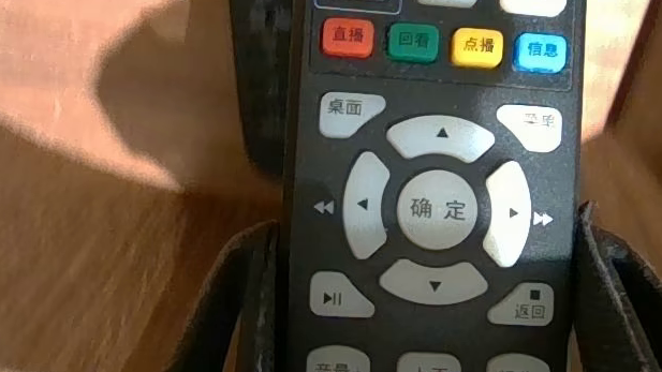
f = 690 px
Quick one: depth of the point at column 67, row 195? (Unit: metres)
Answer:
~0.220 m
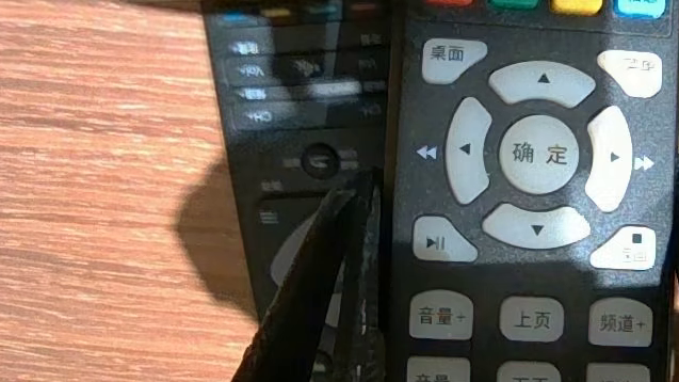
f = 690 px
Quick one: depth of the point at column 291, row 160? (Unit: metres)
Answer:
~0.177 m
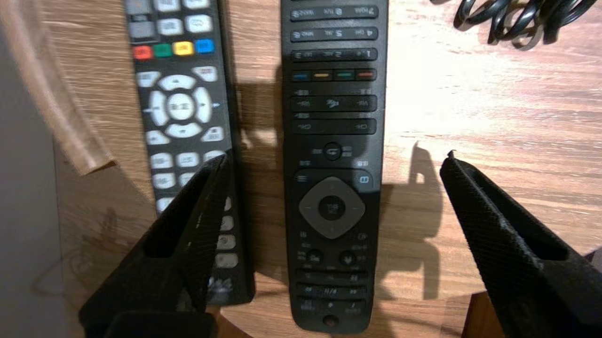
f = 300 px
Quick one: depth of the point at column 344, row 45? (Unit: metres)
Answer:
~0.134 m
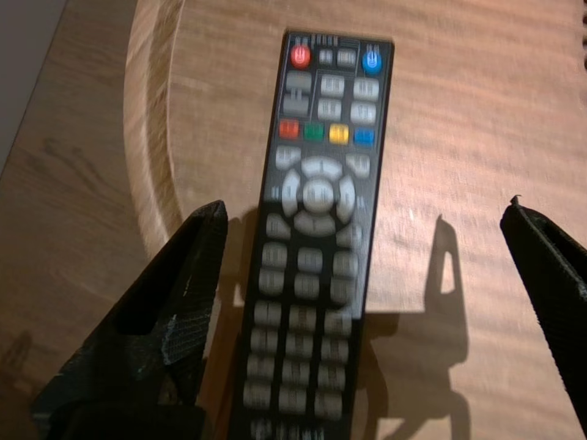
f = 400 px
Quick one: depth of the point at column 253, row 140? (Unit: metres)
Answer:
~0.189 m
